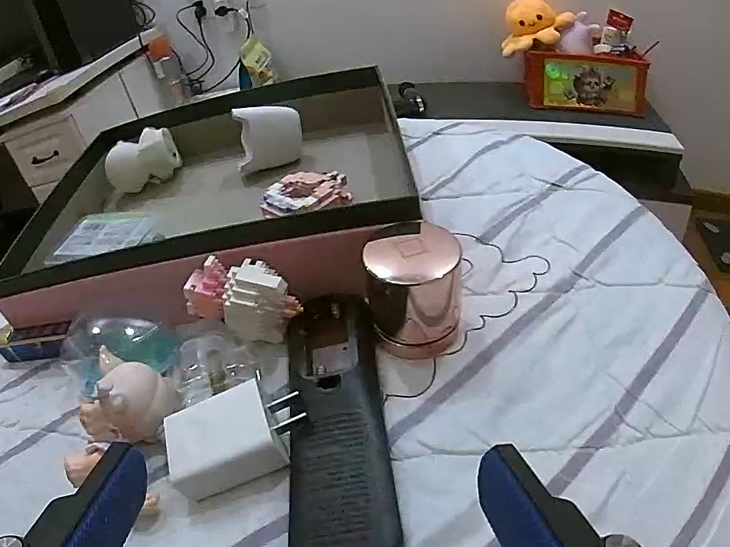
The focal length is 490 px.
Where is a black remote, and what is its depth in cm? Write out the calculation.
Pixel: (343, 452)
Opposite edges: (288, 448), (386, 433)
Size in pixels = √((386 − 288)² + (448 − 433)²) = 99 px
Real size ≈ 4.2 cm
Depth = focal length × real size / size in pixels = 490 × 4.2 / 99 = 20.8 cm
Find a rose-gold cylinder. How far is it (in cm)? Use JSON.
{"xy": [417, 292], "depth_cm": 20.2}
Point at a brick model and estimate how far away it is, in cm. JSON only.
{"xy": [245, 296], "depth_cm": 23.2}
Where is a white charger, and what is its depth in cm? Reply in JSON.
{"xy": [225, 440], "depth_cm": 19.5}
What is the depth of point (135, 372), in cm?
22.2
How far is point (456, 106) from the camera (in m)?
1.103
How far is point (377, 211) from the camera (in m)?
0.229
